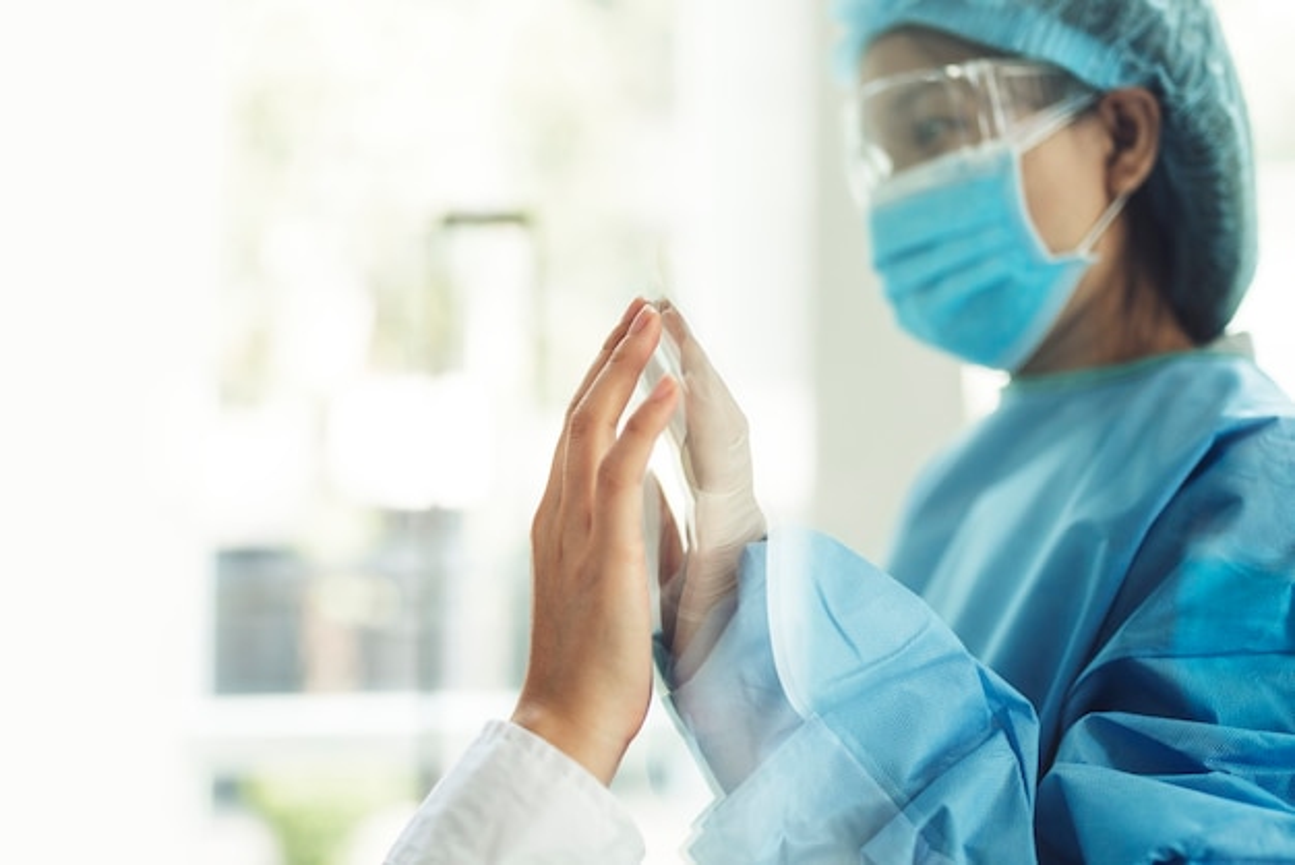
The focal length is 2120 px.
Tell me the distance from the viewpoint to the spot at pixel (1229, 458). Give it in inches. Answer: roughly 39.4 in
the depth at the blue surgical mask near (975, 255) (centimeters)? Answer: roughly 117.1 cm
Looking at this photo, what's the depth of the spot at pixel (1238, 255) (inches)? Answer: roughly 45.0 in
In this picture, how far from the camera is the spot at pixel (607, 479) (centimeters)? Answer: roughly 92.4 cm
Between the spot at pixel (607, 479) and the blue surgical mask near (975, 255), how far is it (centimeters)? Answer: roughly 33.8 cm
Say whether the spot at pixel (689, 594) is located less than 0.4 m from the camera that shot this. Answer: no
